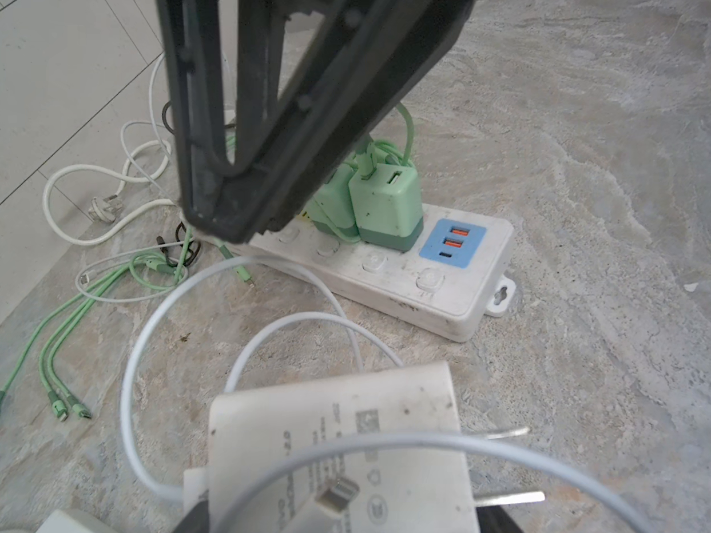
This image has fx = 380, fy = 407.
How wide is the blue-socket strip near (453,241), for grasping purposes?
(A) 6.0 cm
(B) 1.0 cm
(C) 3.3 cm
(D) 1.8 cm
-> C
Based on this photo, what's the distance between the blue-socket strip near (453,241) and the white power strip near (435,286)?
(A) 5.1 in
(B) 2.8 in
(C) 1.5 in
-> C
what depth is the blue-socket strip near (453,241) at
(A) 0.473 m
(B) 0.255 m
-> B
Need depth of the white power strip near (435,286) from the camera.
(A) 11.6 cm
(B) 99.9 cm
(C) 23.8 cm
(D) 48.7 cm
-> C
